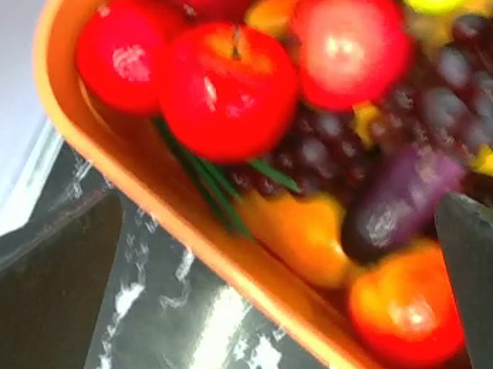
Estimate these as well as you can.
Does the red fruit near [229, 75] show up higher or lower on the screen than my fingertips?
Higher.
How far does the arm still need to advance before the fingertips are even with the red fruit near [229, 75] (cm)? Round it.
12 cm.
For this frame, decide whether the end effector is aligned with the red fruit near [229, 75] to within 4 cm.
No.
